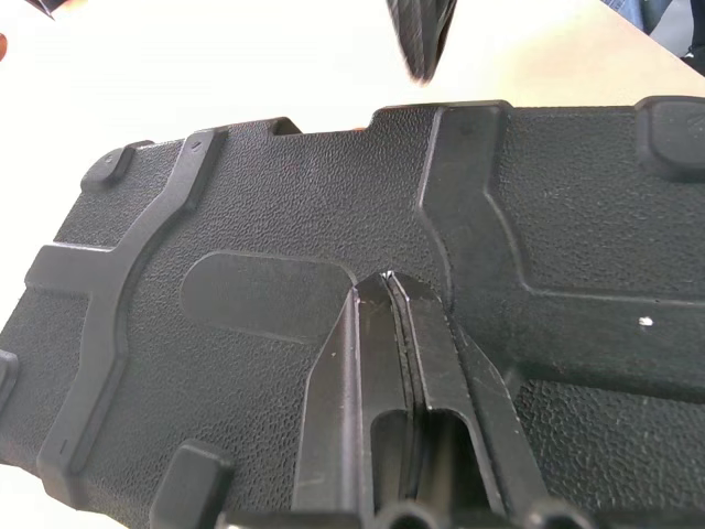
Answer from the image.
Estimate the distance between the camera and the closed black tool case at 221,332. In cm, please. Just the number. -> 12.2
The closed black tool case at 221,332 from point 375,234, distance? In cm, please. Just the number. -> 5.1
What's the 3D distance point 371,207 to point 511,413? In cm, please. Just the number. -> 7.4
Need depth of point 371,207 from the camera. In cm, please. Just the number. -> 12.4
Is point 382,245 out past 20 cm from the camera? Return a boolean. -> False
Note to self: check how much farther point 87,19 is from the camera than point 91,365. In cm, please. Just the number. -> 29.5
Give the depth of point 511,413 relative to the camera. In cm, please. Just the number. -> 6.2
